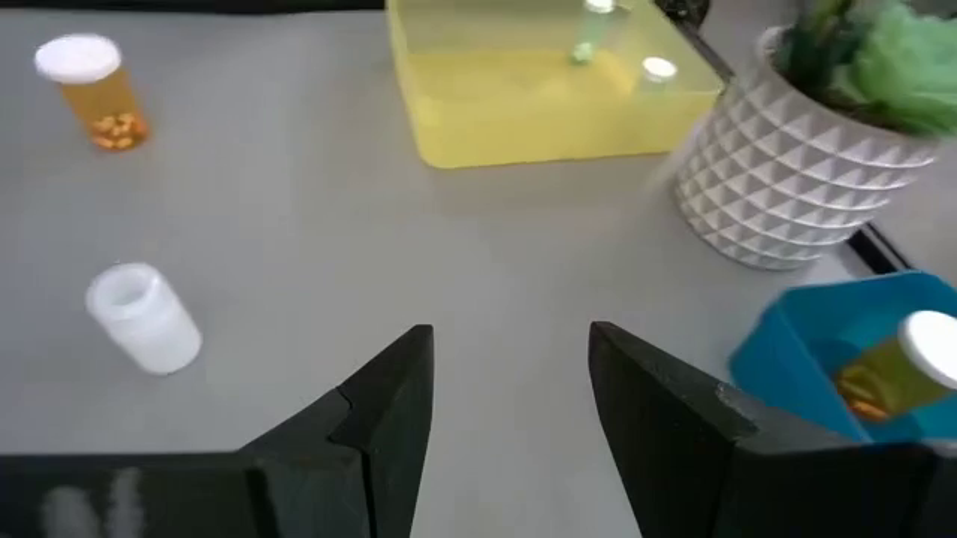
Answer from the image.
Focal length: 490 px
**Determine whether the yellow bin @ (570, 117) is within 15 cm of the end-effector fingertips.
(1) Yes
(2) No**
2

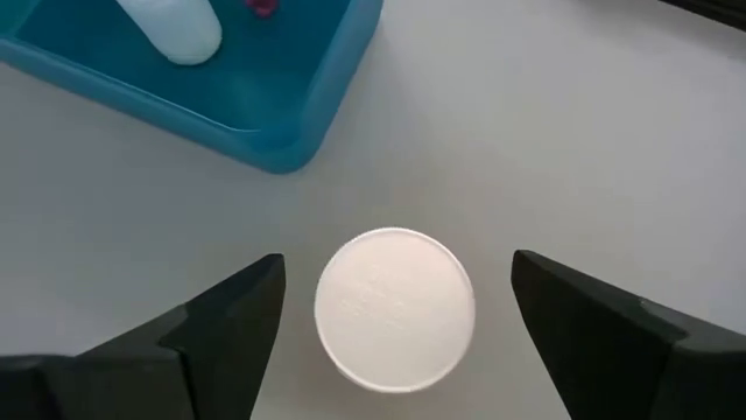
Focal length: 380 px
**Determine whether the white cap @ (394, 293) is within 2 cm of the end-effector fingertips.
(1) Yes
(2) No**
1

